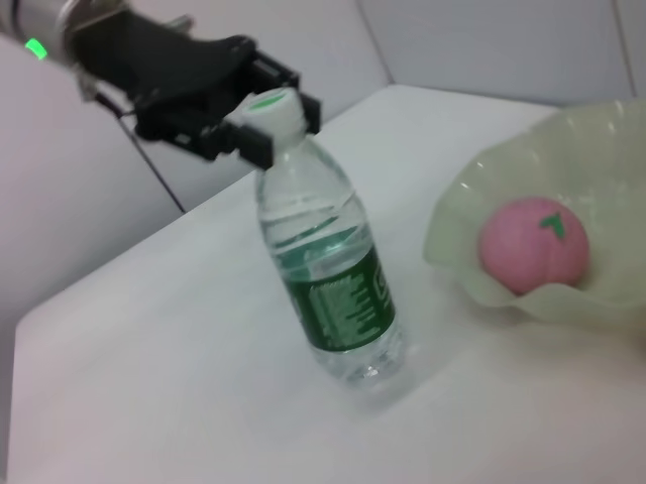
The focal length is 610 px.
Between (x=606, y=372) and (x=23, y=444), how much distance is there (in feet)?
1.542

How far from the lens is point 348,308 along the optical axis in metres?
0.352

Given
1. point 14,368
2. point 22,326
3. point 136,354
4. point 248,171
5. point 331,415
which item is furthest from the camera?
point 248,171

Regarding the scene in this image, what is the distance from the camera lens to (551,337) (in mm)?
376

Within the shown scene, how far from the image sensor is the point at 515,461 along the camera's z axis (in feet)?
1.051

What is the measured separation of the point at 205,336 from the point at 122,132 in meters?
0.370

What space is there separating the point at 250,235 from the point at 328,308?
343mm

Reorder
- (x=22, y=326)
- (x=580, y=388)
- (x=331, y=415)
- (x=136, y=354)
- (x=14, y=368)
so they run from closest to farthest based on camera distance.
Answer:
(x=580, y=388) < (x=331, y=415) < (x=136, y=354) < (x=14, y=368) < (x=22, y=326)

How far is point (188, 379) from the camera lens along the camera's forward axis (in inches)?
19.97

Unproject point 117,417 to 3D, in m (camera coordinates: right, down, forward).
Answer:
(-0.174, 0.144, 0.506)

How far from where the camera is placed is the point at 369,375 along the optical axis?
382mm

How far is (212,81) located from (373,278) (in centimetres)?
14.6

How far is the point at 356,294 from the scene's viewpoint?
13.81 inches

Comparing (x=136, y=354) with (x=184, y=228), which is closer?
(x=136, y=354)

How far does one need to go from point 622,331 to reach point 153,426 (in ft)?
1.115

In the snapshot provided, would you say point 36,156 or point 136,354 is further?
point 36,156

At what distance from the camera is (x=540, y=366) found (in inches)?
14.27

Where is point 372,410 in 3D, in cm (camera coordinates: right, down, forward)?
(2.8, 10.7, 39.1)

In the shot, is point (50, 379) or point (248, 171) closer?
point (50, 379)

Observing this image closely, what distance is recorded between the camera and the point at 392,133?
29.09 inches

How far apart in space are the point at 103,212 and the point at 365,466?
1.908 ft

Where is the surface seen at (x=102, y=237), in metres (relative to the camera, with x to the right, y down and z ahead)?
(-0.304, -0.008, 0.823)

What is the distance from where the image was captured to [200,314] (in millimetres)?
587
